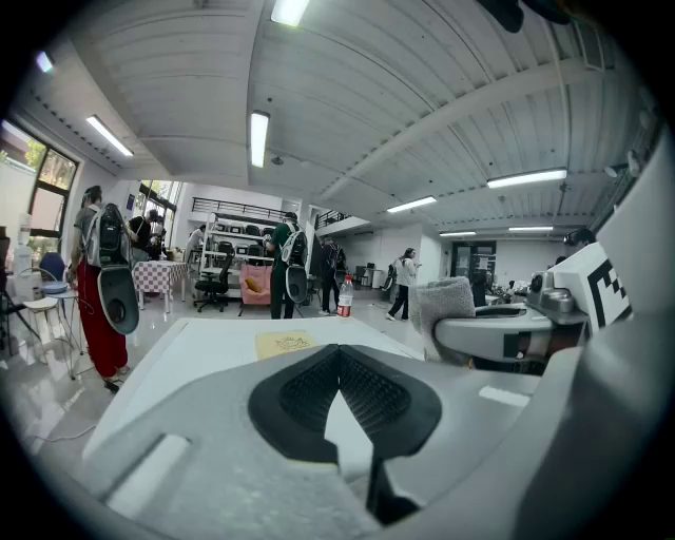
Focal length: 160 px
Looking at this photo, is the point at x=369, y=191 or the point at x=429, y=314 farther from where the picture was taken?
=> The point at x=369, y=191.
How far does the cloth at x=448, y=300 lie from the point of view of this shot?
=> 4.9 inches.
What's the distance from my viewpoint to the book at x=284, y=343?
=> 16.0 inches.
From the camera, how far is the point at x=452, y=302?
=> 4.8 inches.
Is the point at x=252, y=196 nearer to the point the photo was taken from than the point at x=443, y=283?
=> No.
